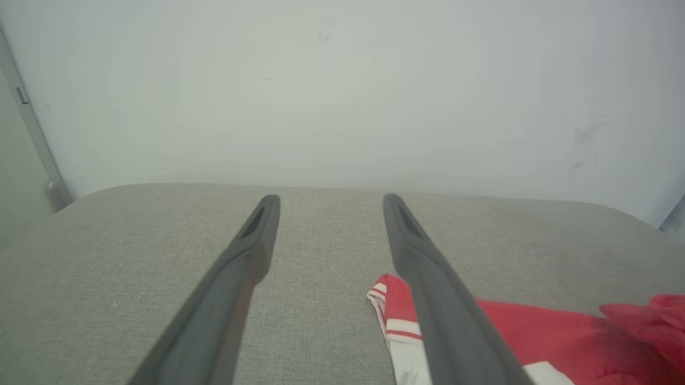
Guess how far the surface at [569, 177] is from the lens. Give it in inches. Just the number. 28.9
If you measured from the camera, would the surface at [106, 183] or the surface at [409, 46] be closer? surface at [409, 46]
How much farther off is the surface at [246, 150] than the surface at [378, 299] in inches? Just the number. 14.9
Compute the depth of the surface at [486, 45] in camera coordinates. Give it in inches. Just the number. 22.2
